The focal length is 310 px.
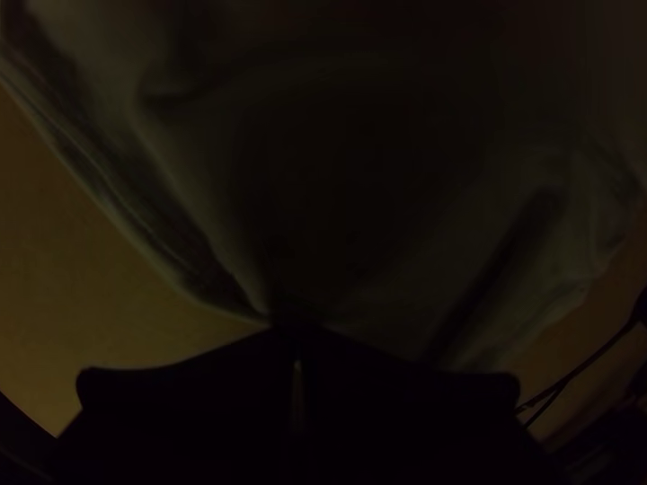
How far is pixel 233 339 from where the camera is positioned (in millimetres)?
117

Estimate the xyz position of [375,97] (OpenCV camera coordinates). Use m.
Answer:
(0.014, -0.039, 0.076)

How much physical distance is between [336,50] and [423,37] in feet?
0.08

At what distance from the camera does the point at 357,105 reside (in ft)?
0.25

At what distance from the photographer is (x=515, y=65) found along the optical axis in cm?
7.3

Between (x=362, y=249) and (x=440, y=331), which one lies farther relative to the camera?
(x=440, y=331)

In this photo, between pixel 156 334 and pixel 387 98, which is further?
pixel 156 334

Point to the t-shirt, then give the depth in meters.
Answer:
[183, 163], 0.076 meters

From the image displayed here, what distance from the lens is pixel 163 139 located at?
2.84 inches

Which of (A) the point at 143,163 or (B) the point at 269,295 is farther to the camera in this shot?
(B) the point at 269,295

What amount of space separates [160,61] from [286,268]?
72 mm

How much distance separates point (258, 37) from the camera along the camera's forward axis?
6.4 centimetres

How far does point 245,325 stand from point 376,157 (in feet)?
0.23

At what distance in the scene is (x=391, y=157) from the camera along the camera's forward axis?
0.09m

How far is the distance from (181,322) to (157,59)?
9.8cm

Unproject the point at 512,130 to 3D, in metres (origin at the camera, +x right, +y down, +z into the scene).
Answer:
(0.064, -0.037, 0.085)

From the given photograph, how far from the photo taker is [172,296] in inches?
4.26

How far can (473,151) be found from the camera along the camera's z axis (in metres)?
0.09
